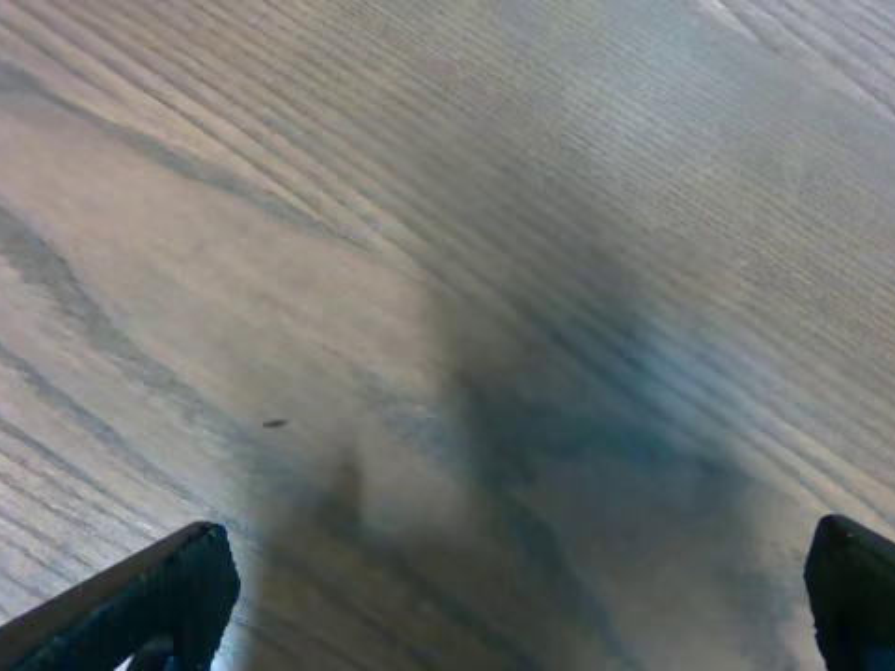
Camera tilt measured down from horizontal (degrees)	68
